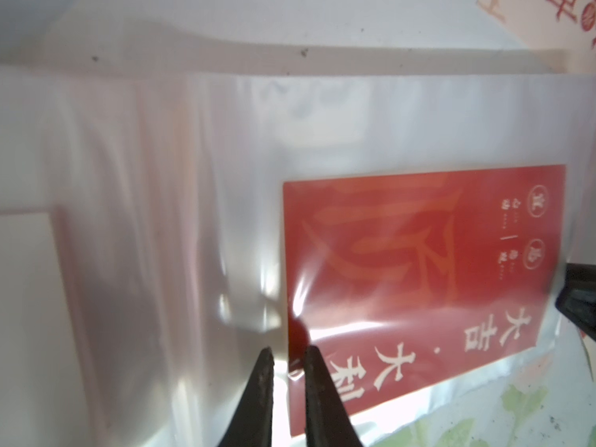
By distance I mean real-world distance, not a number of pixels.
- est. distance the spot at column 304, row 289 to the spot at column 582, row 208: 7.2 inches
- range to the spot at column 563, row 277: 6.2 inches
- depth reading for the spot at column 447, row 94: 4.2 inches
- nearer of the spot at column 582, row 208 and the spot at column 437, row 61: the spot at column 437, row 61
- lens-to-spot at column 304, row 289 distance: 3.9 inches
